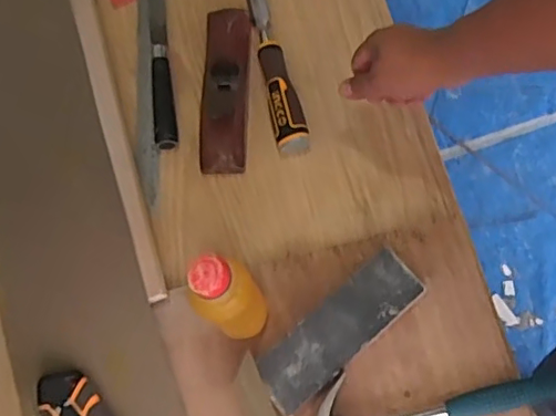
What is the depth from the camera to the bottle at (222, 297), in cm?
53.2
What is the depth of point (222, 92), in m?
0.676
